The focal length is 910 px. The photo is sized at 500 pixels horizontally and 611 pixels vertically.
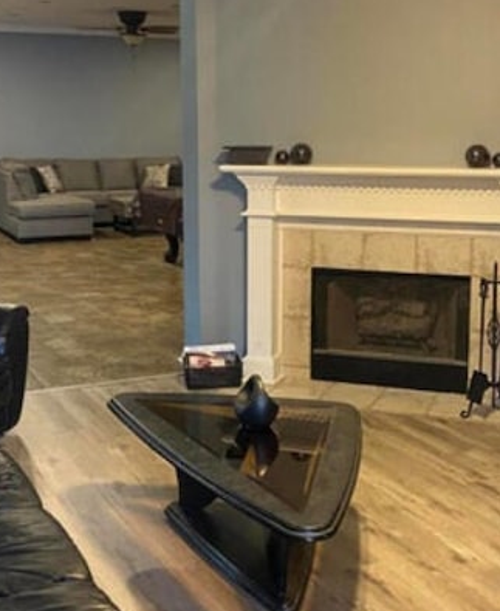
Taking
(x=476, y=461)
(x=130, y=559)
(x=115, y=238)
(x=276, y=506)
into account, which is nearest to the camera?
(x=276, y=506)

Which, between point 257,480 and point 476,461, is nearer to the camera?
point 257,480

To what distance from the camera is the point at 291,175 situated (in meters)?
4.75

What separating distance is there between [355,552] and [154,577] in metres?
0.67

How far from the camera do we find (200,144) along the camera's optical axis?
4.90 m

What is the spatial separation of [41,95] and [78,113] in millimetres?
531

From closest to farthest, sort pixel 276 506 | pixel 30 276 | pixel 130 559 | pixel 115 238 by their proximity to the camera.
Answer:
1. pixel 276 506
2. pixel 130 559
3. pixel 30 276
4. pixel 115 238

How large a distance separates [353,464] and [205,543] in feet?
2.02

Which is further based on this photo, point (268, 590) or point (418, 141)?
point (418, 141)

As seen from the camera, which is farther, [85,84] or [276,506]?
[85,84]

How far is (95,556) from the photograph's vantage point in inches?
120

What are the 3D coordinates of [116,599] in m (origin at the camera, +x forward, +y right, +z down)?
(2.79, -0.40, 0.88)

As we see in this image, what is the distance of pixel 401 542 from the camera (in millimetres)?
3163

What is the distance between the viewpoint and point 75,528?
10.7 feet

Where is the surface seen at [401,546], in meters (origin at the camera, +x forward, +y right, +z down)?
(3.13, 0.51, 0.81)

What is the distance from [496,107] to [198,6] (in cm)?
163

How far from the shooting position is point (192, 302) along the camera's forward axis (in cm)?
515

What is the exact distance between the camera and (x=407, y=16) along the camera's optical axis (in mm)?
4540

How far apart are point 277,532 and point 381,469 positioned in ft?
4.79

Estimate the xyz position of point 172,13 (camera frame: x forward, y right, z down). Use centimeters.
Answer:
(963, -84, -315)

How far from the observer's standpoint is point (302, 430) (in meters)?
3.09

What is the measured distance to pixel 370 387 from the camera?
4897mm

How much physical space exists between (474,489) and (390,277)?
60.0 inches
